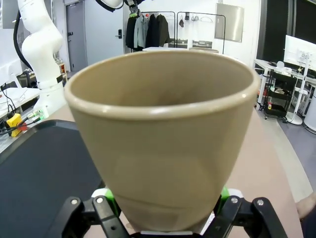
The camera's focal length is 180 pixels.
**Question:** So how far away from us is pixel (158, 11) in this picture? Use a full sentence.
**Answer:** Seen from the camera, pixel (158, 11) lies at a depth of 130.4 in.

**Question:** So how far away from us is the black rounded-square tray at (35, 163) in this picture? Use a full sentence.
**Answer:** Seen from the camera, the black rounded-square tray at (35, 163) lies at a depth of 10.9 in.

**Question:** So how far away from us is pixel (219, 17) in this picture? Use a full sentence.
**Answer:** Seen from the camera, pixel (219, 17) lies at a depth of 123.5 in.

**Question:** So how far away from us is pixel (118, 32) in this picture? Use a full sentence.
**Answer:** Seen from the camera, pixel (118, 32) lies at a depth of 135.8 in.

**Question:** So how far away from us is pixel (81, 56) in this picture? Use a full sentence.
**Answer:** Seen from the camera, pixel (81, 56) lies at a depth of 173.9 in.

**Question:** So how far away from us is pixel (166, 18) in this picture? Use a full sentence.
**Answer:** Seen from the camera, pixel (166, 18) lies at a depth of 132.5 in.

